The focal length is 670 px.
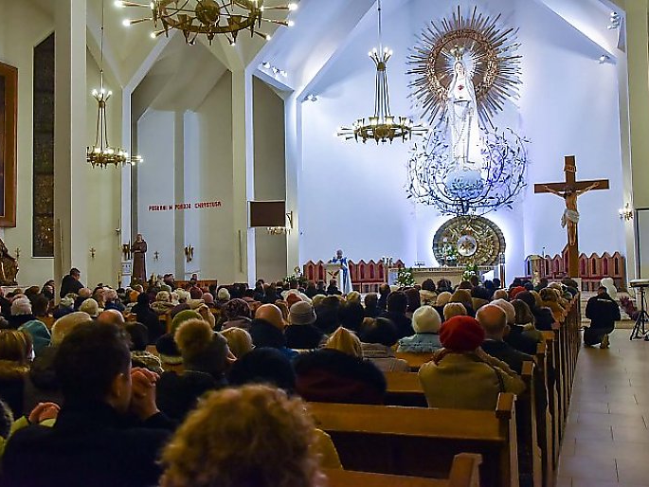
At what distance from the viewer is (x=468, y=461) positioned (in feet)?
4.78

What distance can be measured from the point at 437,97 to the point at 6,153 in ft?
34.0

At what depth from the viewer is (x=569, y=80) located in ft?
53.7

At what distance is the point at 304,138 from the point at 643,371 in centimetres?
1252

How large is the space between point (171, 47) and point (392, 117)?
6.03m

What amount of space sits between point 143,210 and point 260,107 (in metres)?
3.98

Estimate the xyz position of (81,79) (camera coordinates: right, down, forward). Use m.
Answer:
(-3.86, -2.61, 10.65)

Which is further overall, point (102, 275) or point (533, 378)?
point (102, 275)

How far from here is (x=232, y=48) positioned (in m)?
14.5

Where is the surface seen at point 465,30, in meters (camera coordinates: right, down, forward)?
(3.64, -5.49, 17.28)

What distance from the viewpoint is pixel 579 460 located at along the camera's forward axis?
4.13 m

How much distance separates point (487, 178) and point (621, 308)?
5.29m

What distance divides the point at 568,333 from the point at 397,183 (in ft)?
36.4

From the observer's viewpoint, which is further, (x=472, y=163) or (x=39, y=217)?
(x=472, y=163)

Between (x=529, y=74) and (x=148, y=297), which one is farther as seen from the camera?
(x=529, y=74)

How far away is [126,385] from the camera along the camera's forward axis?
5.76ft

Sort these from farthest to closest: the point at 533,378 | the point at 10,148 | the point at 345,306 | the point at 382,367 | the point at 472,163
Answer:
the point at 472,163
the point at 10,148
the point at 345,306
the point at 382,367
the point at 533,378

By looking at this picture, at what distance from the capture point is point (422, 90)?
1772 centimetres

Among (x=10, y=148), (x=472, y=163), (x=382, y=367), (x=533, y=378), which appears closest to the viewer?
(x=533, y=378)

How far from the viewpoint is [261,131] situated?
1733 cm

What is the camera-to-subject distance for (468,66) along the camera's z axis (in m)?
17.2

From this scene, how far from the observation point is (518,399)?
2924mm

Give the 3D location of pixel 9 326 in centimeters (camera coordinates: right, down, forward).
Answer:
(-236, 62, 503)
